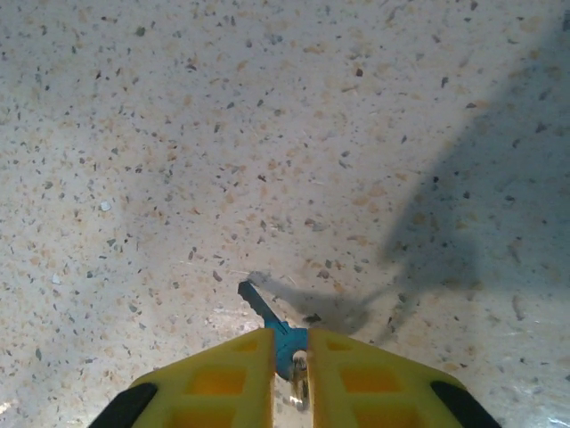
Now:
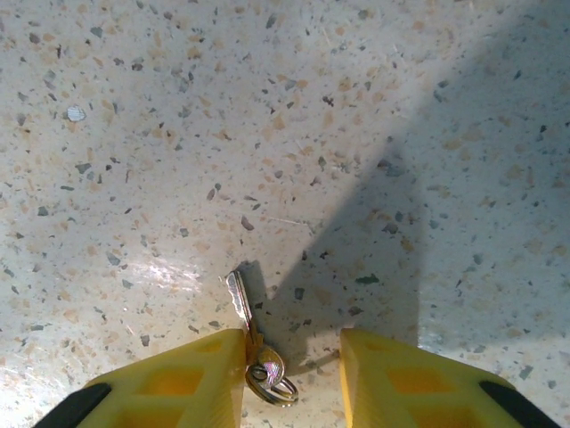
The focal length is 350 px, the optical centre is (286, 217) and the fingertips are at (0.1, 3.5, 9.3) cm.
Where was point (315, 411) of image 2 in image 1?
out of view
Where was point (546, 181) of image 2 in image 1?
[449, 224]
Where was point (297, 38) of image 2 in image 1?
[235, 136]
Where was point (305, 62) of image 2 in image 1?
[243, 152]
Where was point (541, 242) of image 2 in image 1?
[458, 280]
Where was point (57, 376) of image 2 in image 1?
[102, 399]
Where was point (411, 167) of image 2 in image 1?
[331, 222]
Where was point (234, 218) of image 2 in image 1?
[208, 273]
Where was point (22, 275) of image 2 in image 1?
[79, 321]
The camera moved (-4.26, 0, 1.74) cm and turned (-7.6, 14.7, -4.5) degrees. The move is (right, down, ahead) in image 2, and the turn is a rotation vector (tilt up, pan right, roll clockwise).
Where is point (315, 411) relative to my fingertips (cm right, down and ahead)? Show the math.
Match in image 1: out of view, so can't triangulate
Estimated depth: about 9.8 cm
Right of the camera = (x - centre x) * depth / focal length = (315 - 286) * 9.8 / 350 = 0.8 cm
Down from the camera = (y - centre y) * depth / focal length = (411 - 217) * 9.8 / 350 = 5.4 cm
Offset = (right, down, depth) - fingertips = (0.8, 5.4, 9.8) - (0.1, 3.5, 9.3) = (0.7, 1.9, 0.5) cm
Between the fingers? no
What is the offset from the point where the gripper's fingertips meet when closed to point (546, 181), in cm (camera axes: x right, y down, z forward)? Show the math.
Match in image 1: (449, 224)
Lens distortion: small
Corrected for the turn = (449, 224) rotated by (7.6, -14.7, 4.5) degrees = (351, 187)
Parallax in x = 351 - 546 = -195 px
Pixels from centre = 351 - 286 = 65 px
Depth = (focal length * move right - pixels from centre * move ahead) / parallax = (350 * (-4.26) - 65 * 1.74) / (-195) = (-1491 - 113.1) / (-195) = -1604.1 / (-195) = 8.2 cm
Right of the camera = (x - centre x) * depth / focal length = (546 - 286) * 8.2 / 350 = 6.1 cm
Down from the camera = (y - centre y) * depth / focal length = (181 - 217) * 8.2 / 350 = -0.8 cm
Offset = (right, down, depth) - fingertips = (6.1, -0.8, 8.2) - (0.1, 3.5, 9.3) = (6.0, -4.3, -1.1) cm
Between the fingers? no
